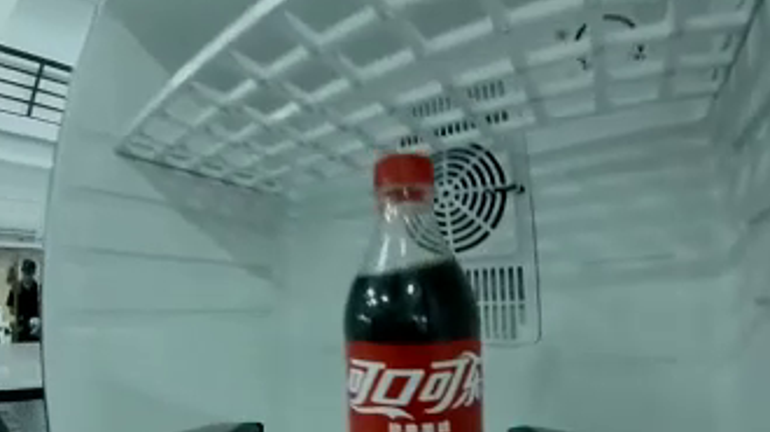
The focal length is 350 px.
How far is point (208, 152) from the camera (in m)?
0.238
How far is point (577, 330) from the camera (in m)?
0.201
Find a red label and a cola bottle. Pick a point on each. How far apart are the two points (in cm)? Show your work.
Red label: pixel (411, 398), depth: about 13.1 cm
Cola bottle: pixel (411, 323), depth: about 13.6 cm
Gap in the image plane: about 2.9 cm
Depth gap = 13.6 - 13.1 = 0.5 cm
Total distance = sqrt(gap in the image plane^2 + depth gap^2) = sqrt(2.9^2 + 0.5^2) = 2.9 cm
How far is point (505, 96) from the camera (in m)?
0.178
